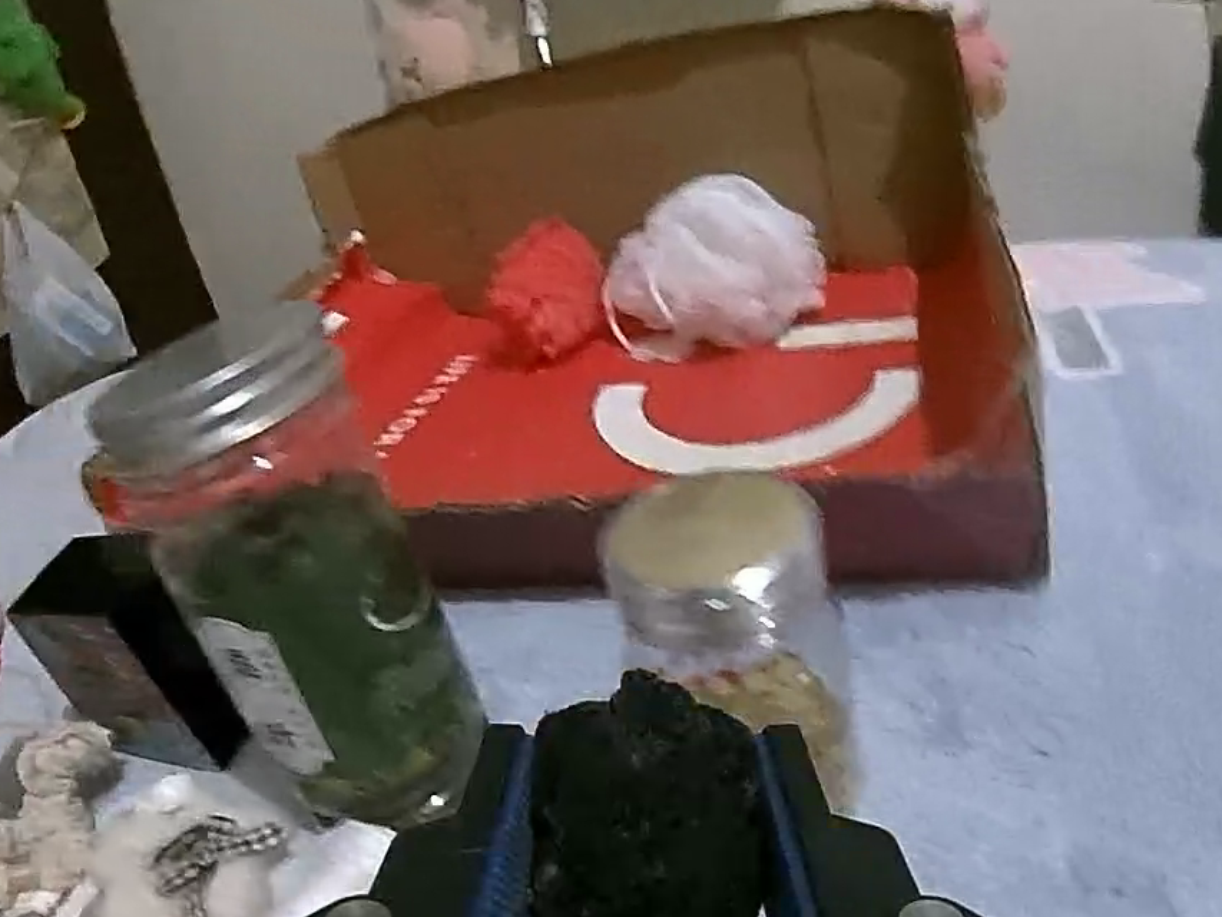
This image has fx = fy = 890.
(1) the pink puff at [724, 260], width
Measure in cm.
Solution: ~10.3 centimetres
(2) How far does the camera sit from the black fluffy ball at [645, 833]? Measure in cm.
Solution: ~10.1 centimetres
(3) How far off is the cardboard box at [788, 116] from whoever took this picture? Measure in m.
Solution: ~0.406 metres
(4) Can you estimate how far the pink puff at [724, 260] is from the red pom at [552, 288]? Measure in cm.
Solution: ~8.8 centimetres
